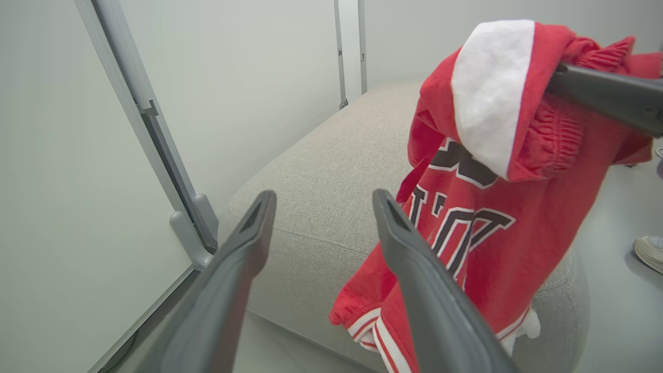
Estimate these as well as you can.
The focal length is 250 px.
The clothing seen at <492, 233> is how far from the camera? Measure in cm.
16.5 cm
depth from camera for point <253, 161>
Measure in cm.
90.9 cm
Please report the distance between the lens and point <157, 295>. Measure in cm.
62.6 cm
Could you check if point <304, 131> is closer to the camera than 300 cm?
Yep
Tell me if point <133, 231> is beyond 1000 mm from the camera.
Nope
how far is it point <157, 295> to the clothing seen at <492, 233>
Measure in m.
0.762 m
